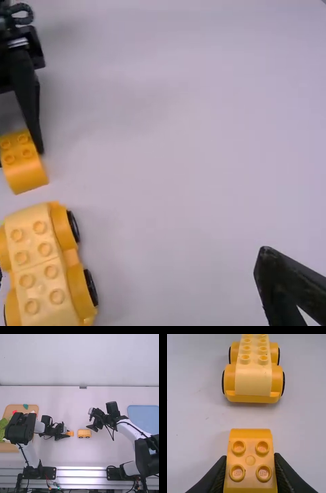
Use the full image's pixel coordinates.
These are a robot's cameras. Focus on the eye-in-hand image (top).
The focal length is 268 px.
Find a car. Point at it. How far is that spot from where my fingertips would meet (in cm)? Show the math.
Where the fingertips would meet: at (127, 263), depth: about 9.5 cm
Car: at (43, 268), depth: about 17.5 cm
Ahead = object depth - fingertip depth = 17.5 - 9.5 = 8.0 cm
Right of the fingertips: about -5.5 cm
Down from the fingertips: about 3.3 cm
Distance = sqrt(ahead^2 + right^2 + down^2) = sqrt(8.0^2 + (-5.5)^2 + 3.3^2) = 10.3 cm
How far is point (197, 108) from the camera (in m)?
0.286
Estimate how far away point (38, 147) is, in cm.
24.5
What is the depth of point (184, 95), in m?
0.294
